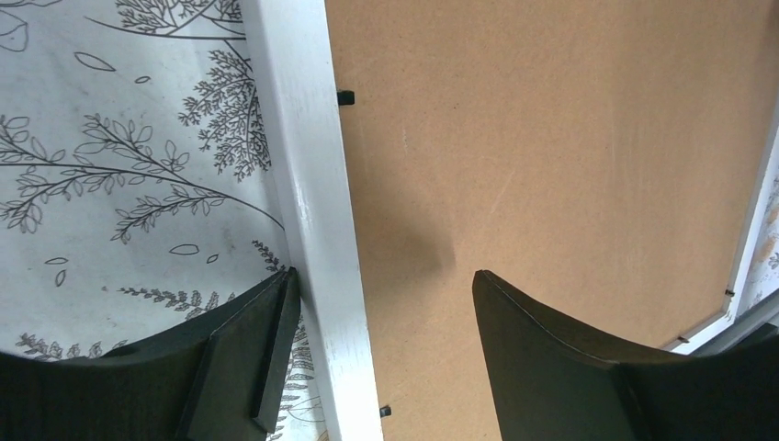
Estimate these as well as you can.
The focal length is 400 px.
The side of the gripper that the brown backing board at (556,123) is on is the right.
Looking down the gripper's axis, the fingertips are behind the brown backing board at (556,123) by 0.069 meters.
